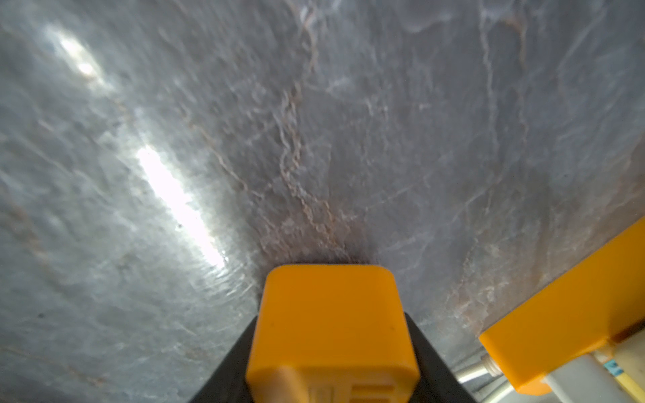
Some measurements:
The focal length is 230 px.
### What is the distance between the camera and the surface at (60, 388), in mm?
96 mm

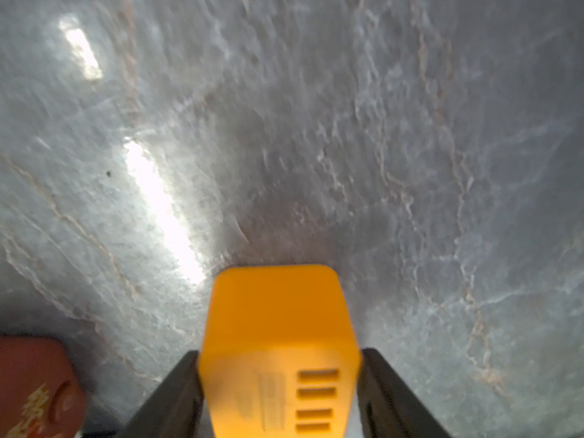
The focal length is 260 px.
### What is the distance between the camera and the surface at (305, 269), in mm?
100 mm

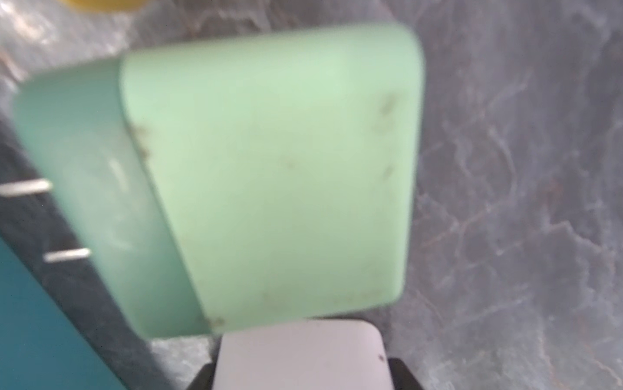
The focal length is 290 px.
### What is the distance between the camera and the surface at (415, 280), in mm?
83 mm

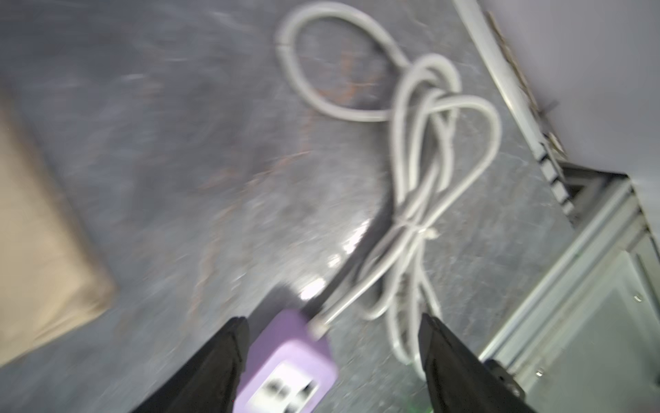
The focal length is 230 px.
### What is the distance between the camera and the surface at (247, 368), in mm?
150 mm

